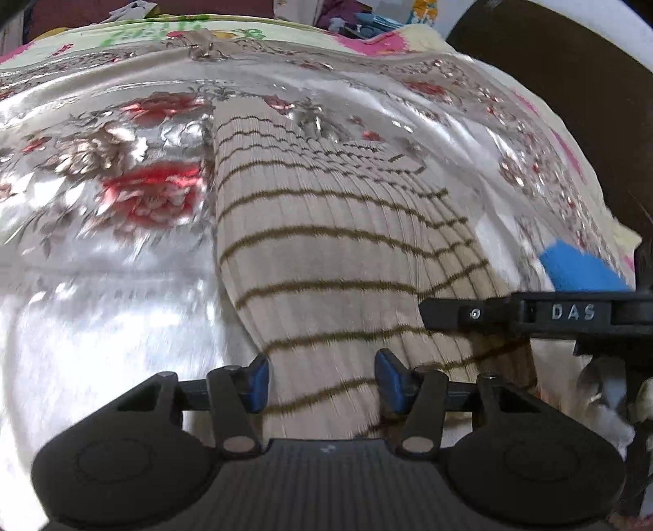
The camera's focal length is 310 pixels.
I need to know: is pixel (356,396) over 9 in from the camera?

No.

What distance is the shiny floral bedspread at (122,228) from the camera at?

Roughly 6.9 in.

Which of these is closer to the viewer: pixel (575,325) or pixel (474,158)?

Pixel (575,325).

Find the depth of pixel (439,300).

Roughly 6.4 in.

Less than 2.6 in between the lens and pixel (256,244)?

No.

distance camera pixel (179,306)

Roughly 6.3 in.

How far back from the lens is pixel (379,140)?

Roughly 14.0 in.

